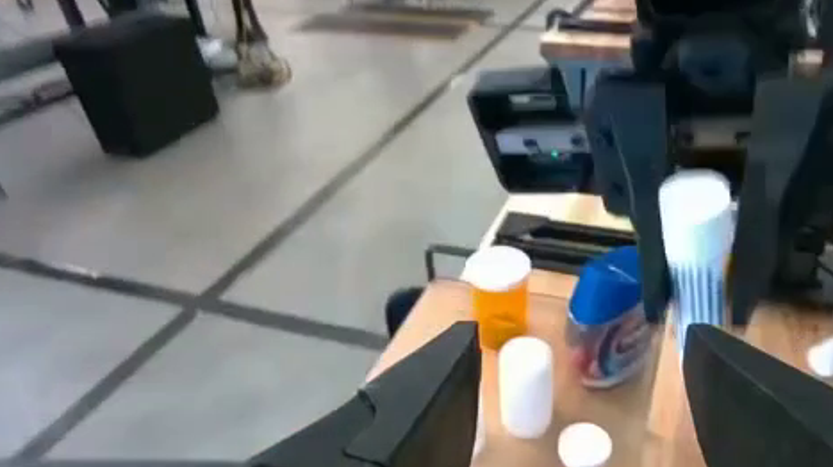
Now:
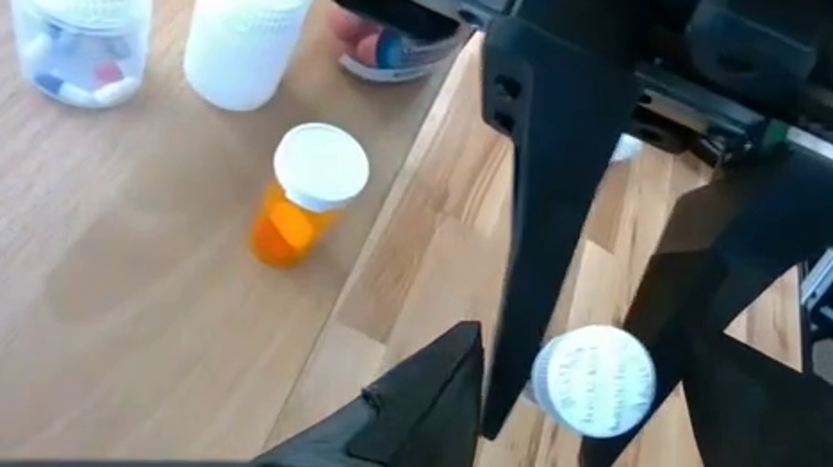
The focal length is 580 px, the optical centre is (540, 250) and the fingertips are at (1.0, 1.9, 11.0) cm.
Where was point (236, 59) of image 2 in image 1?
[526, 406]
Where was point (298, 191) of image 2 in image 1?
[577, 465]
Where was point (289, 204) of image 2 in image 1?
out of view
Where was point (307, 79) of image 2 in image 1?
[568, 401]
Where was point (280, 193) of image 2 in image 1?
out of view
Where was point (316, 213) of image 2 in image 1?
out of view
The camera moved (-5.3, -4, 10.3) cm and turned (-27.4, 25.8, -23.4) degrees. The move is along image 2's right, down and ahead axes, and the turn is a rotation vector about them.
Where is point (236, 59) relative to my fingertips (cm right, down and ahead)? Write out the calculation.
Match in image 1: (526, 406)
Lens distortion: small, but the point shifts too little to triangulate reliably
Estimated depth ≈ 20.4 cm
Right of the camera = (x - centre x) · depth / focal length = (236 - 540) · 20.4 / 580 = -10.7 cm
Down from the camera = (y - centre y) · depth / focal length = (59 - 250) · 20.4 / 580 = -6.7 cm
Offset = (right, down, depth) - fingertips = (-10.7, -6.7, 20.4) - (1.0, 1.9, 11.0) = (-11.7, -8.6, 9.4) cm
Between the fingers? no
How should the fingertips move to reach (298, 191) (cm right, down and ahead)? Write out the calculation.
Match in image 1: (577, 465)
Lens distortion: small
Without the rotation = (577, 465) rotated by (27.4, -25.8, 23.4) degrees = (275, 128)
Parallax in y = 128 - 191 = -63 px
Pixels from centre = 128 - 250 = -122 px
Depth = (focal length · move down - pixels from centre · move ahead) / parallax = (580 · (-4) - (-122) · 10.3) / (-63) = (-2320 - (-1256.6)) / (-63) = -1063.4 / (-63) = 16.9 cm
Right of the camera = (x - centre x) · depth / focal length = (298 - 540) · 16.9 / 580 = -7.1 cm
Down from the camera = (y - centre y) · depth / focal length = (191 - 250) · 16.9 / 580 = -1.7 cm
Offset = (right, down, depth) - fingertips = (-7.1, -1.7, 16.9) - (1.0, 1.9, 11.0) = (-8.1, -3.6, 5.9) cm
Between the fingers? no
